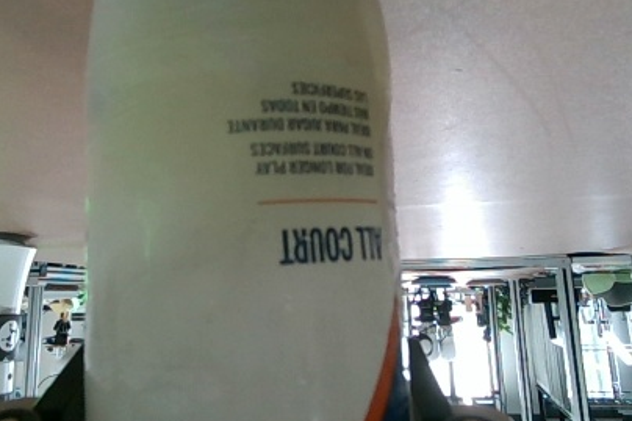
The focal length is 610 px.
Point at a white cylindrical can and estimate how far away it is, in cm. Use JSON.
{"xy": [243, 240], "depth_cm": 11.1}
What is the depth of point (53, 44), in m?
0.202
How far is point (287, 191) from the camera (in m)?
0.114
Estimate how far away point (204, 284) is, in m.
0.111
